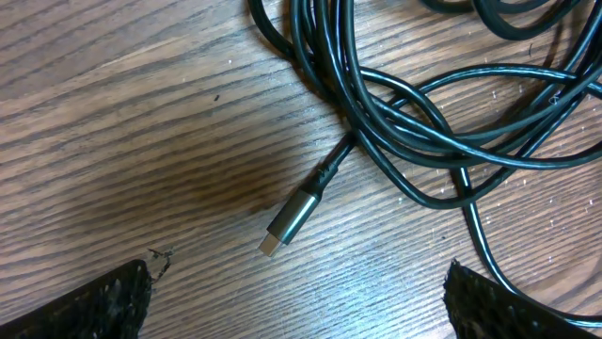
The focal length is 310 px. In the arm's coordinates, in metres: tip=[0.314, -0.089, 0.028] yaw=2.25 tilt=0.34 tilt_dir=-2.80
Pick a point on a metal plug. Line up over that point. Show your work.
Metal plug: at (293, 218)
Where the gripper would land: (289, 235)
Offset right in the image ≈ 0.000 m
Offset up in the image ≈ 0.013 m
Image right, in the arm's axes = (cos(yaw), sin(yaw)) = (cos(2.25), sin(2.25)) = (-0.628, 0.778)
Image up, in the arm's axes = (-sin(yaw), cos(yaw)) = (-0.778, -0.628)
Move = offset right × image right + offset up × image up = 0.000 × (-0.628, 0.778) + 0.013 × (-0.778, -0.628) = (-0.010, -0.008) m
New position = tip + move = (0.314, -0.089) + (-0.010, -0.008) = (0.304, -0.097) m
Length of the move = √((-0.010)² + (-0.008)²) = 0.013 m
Lined up to begin with (within 0.02 m)? 0.013 < 0.02, so yes
